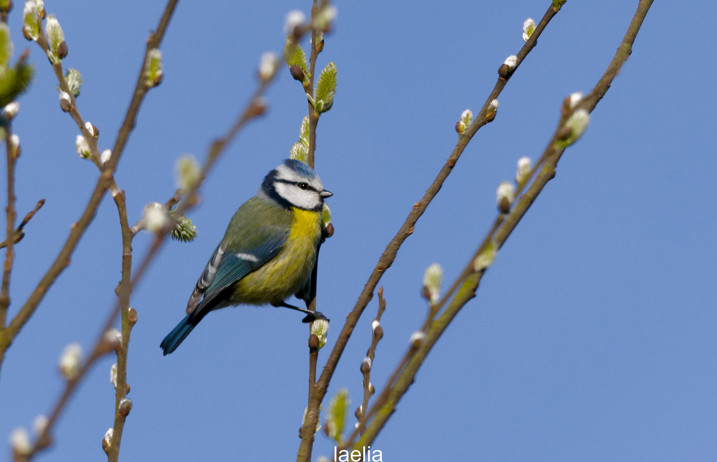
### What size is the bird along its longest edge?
11.0 cm.

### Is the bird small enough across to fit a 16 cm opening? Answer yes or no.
Yes.

